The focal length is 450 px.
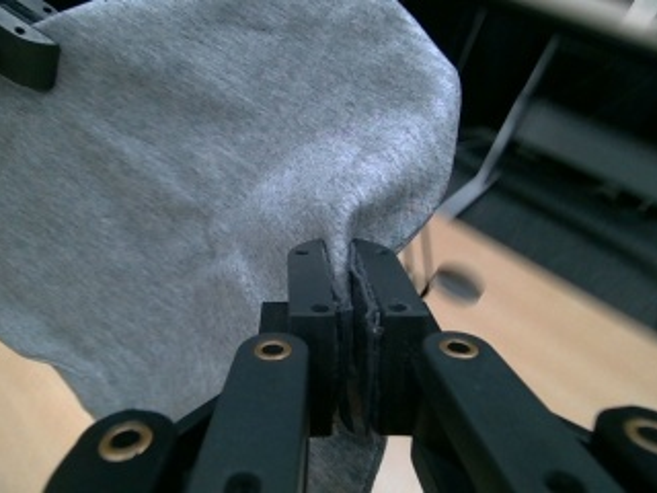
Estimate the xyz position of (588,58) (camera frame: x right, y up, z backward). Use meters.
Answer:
(0.884, 0.642, -1.574)

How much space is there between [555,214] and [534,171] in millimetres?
286

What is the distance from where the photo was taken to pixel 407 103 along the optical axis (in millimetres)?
122

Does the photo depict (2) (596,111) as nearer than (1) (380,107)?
No

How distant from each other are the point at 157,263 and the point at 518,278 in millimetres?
416

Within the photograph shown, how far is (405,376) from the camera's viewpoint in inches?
3.14

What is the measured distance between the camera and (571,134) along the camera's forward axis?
4.959 ft

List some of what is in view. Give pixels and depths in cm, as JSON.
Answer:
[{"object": "grey cloth", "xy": [196, 185], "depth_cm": 15.8}]

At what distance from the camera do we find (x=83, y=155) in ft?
0.548

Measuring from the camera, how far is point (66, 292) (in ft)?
0.570

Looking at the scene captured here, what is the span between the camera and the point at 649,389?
41.8 centimetres

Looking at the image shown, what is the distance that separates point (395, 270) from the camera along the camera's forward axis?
9.2 cm

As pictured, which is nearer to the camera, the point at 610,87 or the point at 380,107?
the point at 380,107

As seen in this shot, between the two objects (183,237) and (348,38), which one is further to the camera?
(183,237)

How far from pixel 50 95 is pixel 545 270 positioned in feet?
5.163

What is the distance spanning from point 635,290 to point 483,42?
3.565 feet

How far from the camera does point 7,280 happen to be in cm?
17.8

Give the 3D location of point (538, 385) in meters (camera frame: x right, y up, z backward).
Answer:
(0.179, -0.118, -0.392)
